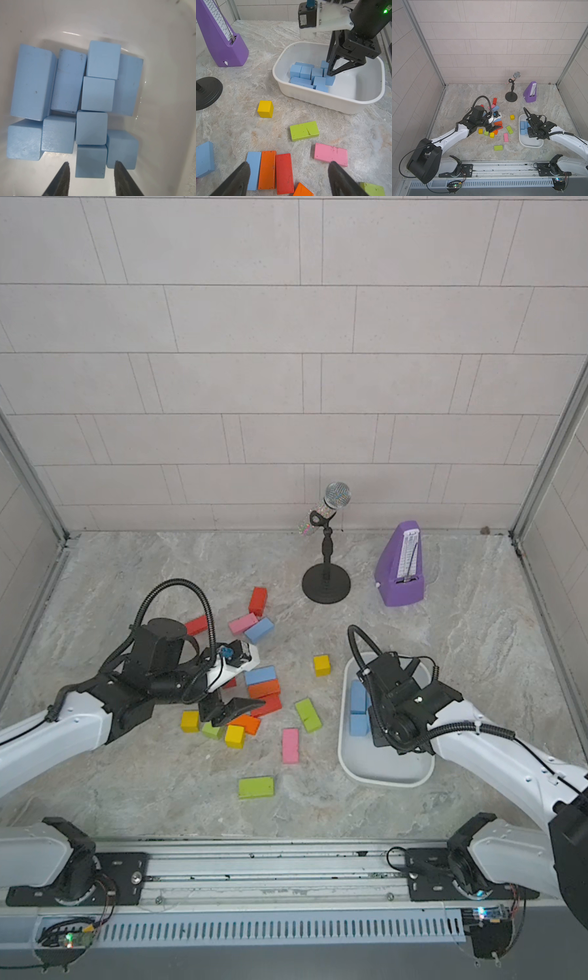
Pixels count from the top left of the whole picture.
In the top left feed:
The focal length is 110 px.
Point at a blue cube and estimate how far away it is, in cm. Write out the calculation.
Pixel: (90, 161)
Edges: (76, 160), (106, 161)
Size in pixels = √((106 - 76)² + (161 - 160)²) = 30 px
Physical size ≈ 2.9 cm
Depth = focal length · physical size / size in pixels = 110 · 2.9 / 30 = 10.6 cm
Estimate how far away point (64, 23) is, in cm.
11.8
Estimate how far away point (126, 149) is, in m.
0.11
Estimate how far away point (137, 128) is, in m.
0.14
